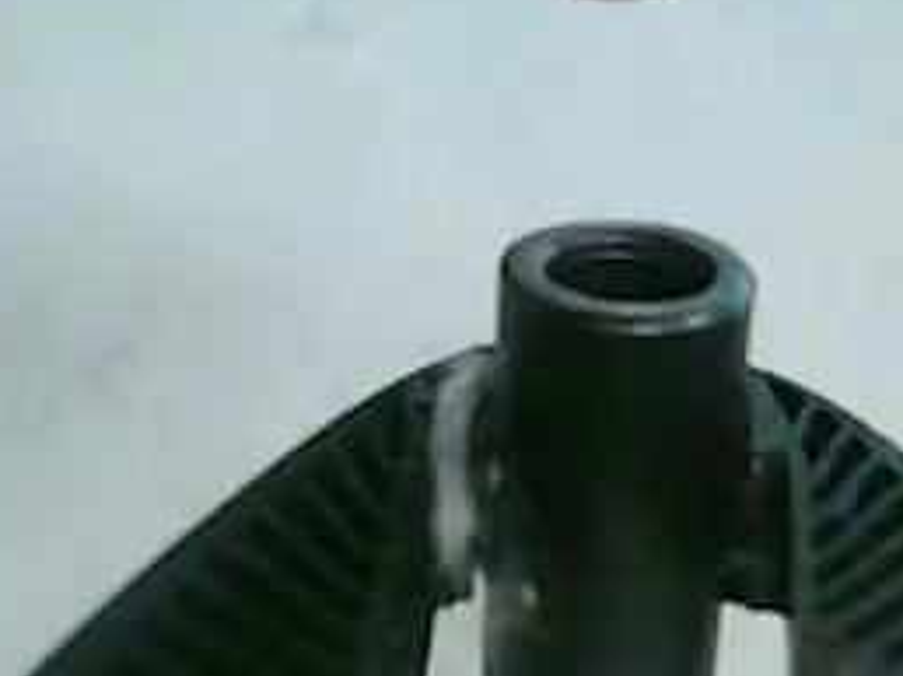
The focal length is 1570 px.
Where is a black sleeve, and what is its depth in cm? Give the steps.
Pixel: (624, 474)
Opposite edges: (469, 460), (749, 505)
Size in the image = √((749 − 469)² + (505 − 460)²) = 284 px
Physical size ≈ 2.3 cm
Distance = focal length × physical size ÷ size in the image = 1570 × 2.3 ÷ 284 = 12.7 cm
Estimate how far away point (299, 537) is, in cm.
10.9
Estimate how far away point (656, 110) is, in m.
0.406
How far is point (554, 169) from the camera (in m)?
0.378
